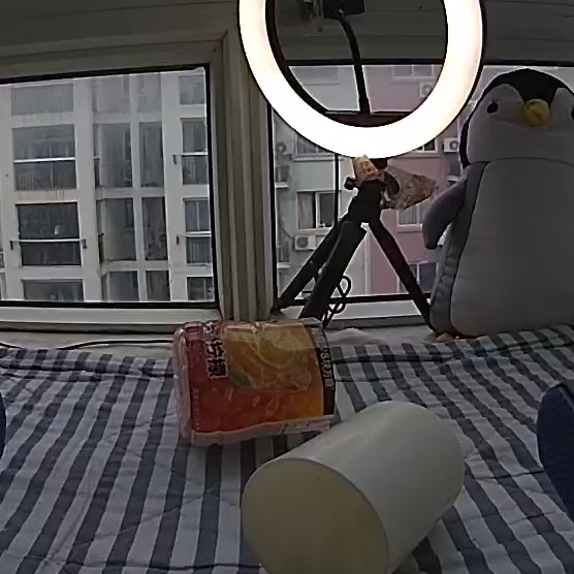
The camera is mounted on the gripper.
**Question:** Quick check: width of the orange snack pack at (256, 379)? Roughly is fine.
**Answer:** 10 cm.

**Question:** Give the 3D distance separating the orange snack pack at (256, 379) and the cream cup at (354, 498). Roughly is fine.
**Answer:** 16 cm.

